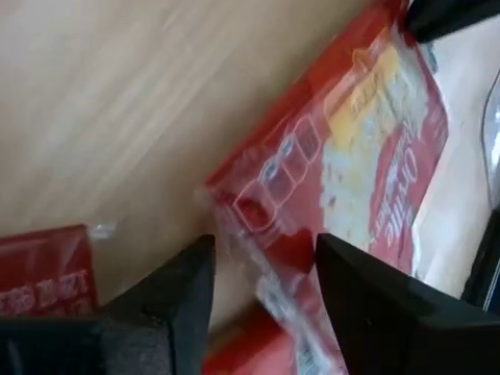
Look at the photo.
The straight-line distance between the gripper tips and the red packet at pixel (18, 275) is 2.7 inches.
